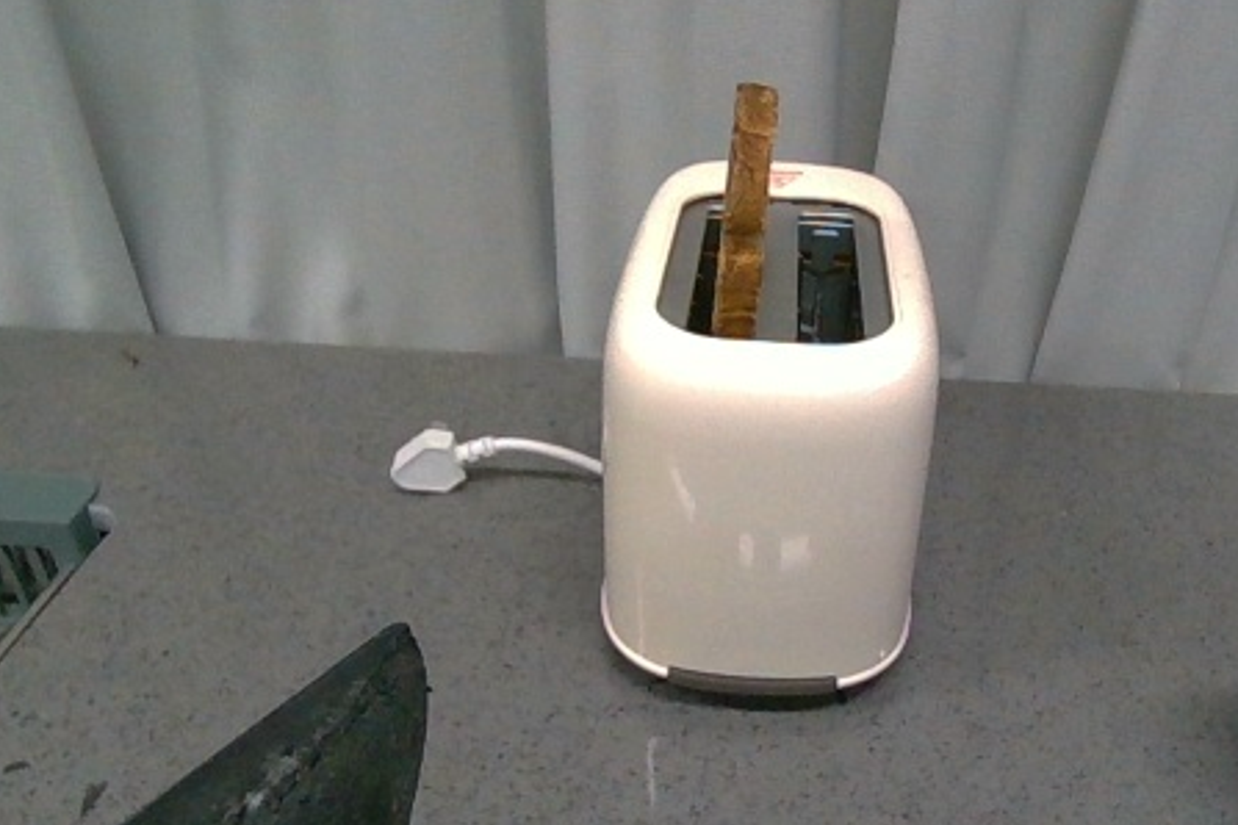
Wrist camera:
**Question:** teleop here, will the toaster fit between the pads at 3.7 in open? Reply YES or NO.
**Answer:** NO.

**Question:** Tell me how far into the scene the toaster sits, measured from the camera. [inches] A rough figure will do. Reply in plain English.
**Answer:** I'd estimate 16 in.

